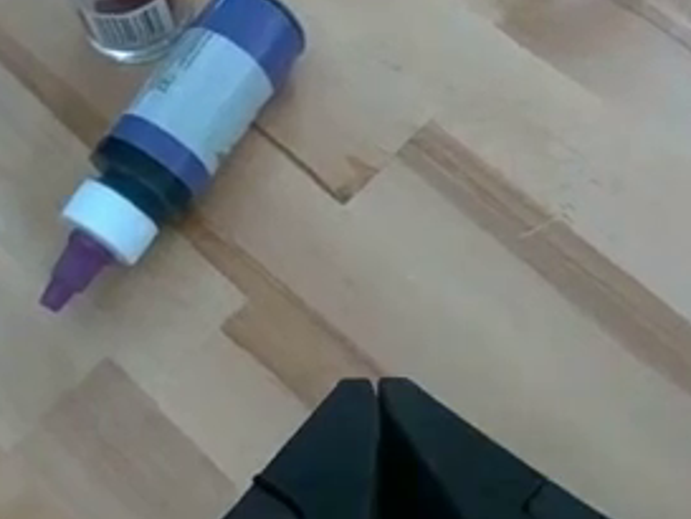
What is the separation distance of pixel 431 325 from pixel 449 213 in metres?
0.039

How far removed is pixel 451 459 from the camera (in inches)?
3.11

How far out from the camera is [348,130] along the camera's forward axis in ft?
0.932

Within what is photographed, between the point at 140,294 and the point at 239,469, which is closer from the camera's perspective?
the point at 239,469

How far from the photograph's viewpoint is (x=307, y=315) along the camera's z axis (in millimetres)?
261

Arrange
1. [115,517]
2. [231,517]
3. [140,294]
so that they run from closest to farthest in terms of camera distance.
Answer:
[231,517], [115,517], [140,294]

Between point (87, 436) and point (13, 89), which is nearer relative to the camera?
point (87, 436)

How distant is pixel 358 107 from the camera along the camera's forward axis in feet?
0.942

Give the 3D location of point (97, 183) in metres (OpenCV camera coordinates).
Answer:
(-0.076, -0.023, 0.248)

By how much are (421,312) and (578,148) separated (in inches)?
3.09

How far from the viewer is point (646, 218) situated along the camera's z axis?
268 mm

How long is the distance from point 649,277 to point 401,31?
0.121 m

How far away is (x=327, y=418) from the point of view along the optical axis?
0.294 ft

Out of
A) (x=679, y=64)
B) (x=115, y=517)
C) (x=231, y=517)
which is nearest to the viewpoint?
(x=231, y=517)

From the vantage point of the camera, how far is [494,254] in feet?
0.873

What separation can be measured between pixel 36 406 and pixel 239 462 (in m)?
0.067

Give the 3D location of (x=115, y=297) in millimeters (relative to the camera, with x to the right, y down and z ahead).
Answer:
(-76, 13, 266)

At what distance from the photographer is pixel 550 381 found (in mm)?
250

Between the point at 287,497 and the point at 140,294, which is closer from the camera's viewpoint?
the point at 287,497

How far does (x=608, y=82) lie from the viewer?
287mm

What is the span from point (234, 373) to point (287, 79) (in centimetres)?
10.7

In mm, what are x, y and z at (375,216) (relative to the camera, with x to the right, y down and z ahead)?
(10, -14, 272)

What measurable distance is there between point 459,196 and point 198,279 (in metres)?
0.090
